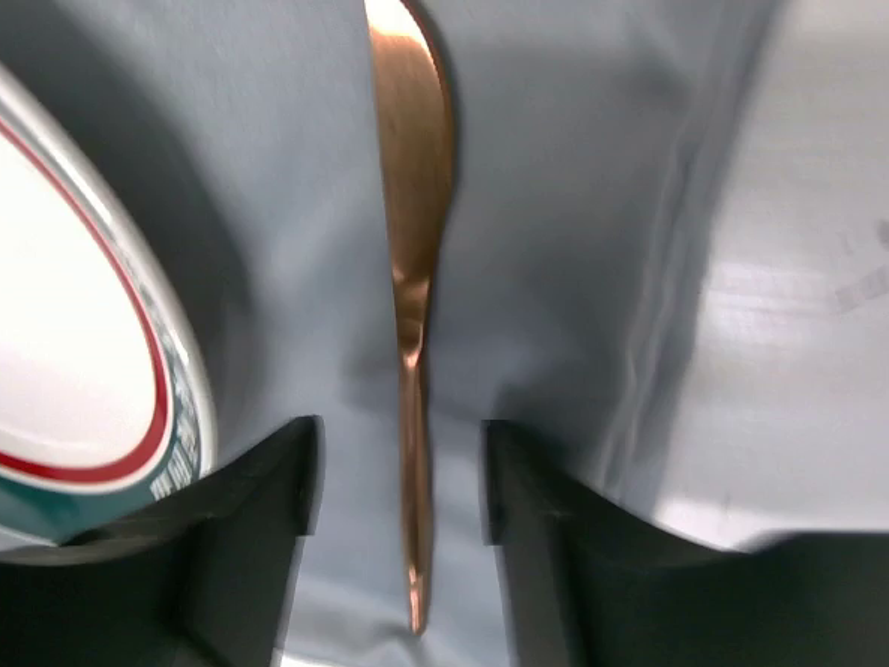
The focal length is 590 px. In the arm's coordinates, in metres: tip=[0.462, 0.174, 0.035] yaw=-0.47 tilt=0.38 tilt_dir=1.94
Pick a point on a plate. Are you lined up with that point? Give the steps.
Plate: pixel (36, 375)
Spot straight below the gripper: (409, 409)
Offset right in the picture: about -0.129 m
Offset up in the picture: about -0.015 m (measured in the arm's xy plane; from this camera angle, the point appears above the landing spot)
Picture right, in the arm's axes = (cos(yaw), sin(yaw)) = (cos(-0.47), sin(-0.47)) = (0.892, -0.453)
Picture up, in the arm's axes = (-sin(yaw), cos(yaw)) = (0.453, 0.892)
Move = offset right * picture right + offset up * picture up = -0.129 * (0.892, -0.453) + (-0.015) * (0.453, 0.892) = (-0.122, 0.045) m
Target = tip + move = (0.462, 0.174) + (-0.122, 0.045) = (0.340, 0.219) m
Length of the move = sqrt((-0.122)^2 + 0.045^2) = 0.130 m
Lined up (within 0.02 m)? 0.130 >= 0.02, so no
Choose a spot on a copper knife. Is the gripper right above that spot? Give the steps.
Copper knife: pixel (410, 300)
Spot straight below the gripper: (409, 409)
Offset right in the picture: about 0.001 m
Offset up in the picture: about 0.033 m
Picture right, in the arm's axes = (cos(yaw), sin(yaw)) = (cos(-0.47), sin(-0.47)) = (0.892, -0.453)
Picture up, in the arm's axes = (-sin(yaw), cos(yaw)) = (0.453, 0.892)
Move = offset right * picture right + offset up * picture up = 0.001 * (0.892, -0.453) + 0.033 * (0.453, 0.892) = (0.016, 0.029) m
Target = tip + move = (0.462, 0.174) + (0.016, 0.029) = (0.478, 0.203) m
Length of the move = sqrt(0.016^2 + 0.029^2) = 0.033 m
Lined up (within 0.02 m)? 0.033 >= 0.02, so no
